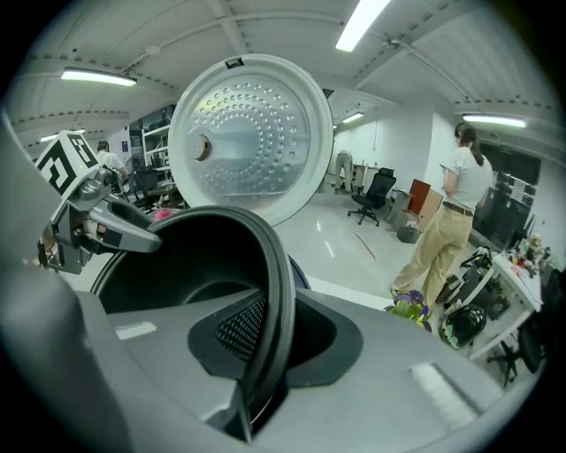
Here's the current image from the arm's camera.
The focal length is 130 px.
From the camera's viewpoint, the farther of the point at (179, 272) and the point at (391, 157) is the point at (391, 157).
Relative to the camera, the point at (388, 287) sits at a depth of 43.8 in.
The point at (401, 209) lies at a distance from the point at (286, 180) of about 119.5 in.
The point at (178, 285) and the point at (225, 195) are 6.1 in apart.
